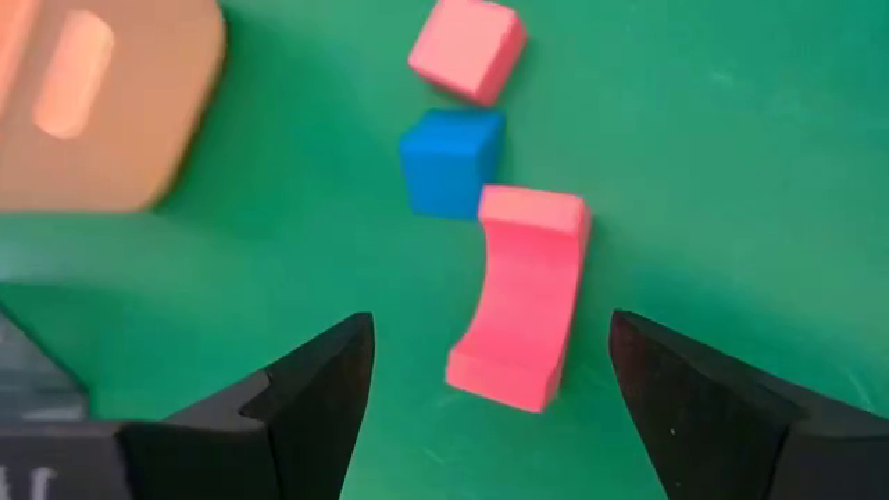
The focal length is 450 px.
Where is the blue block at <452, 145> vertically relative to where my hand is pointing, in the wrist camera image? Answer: up 3.5cm
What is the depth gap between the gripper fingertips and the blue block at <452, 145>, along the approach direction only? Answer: about 6.3cm
